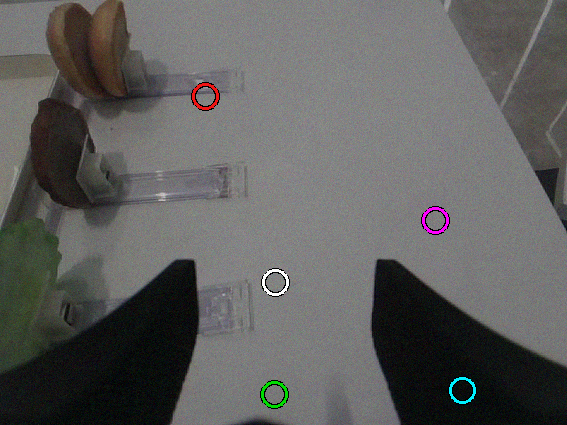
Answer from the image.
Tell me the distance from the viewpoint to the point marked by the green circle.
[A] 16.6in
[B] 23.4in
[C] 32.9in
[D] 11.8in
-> D
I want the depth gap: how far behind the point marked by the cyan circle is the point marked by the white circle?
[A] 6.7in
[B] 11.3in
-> B
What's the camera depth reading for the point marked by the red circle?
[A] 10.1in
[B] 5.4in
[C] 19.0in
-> C
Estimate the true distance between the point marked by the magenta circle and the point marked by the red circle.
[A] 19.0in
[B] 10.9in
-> B
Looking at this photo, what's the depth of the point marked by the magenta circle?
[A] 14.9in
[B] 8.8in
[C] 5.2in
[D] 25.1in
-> A
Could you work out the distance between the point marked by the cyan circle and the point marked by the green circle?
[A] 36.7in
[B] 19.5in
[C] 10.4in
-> C
